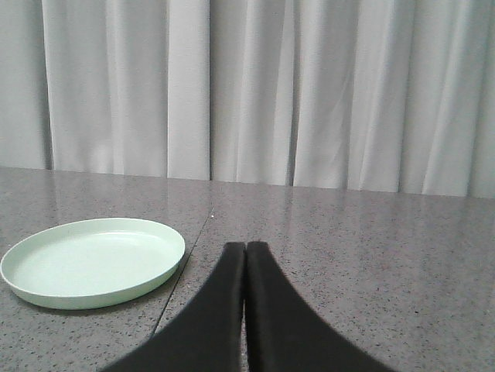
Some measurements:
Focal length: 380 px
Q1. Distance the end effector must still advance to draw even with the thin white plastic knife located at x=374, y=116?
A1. not in view

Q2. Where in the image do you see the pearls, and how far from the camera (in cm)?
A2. pearls not visible

